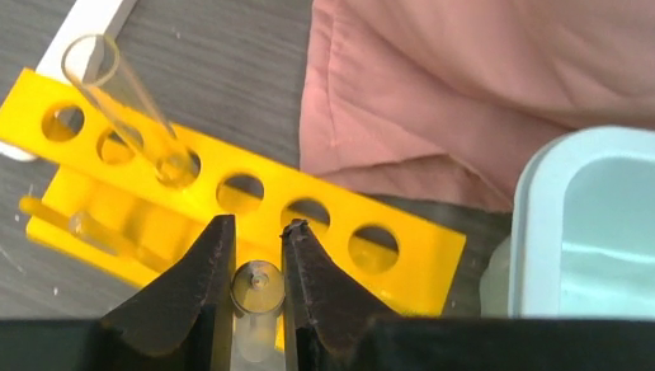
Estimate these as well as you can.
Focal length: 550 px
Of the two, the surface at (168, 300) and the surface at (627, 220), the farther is the surface at (627, 220).
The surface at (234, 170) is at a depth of 248 mm.
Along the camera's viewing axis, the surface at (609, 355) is 35 mm out.
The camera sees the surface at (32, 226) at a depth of 314 mm.
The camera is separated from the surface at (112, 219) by 317 mm.
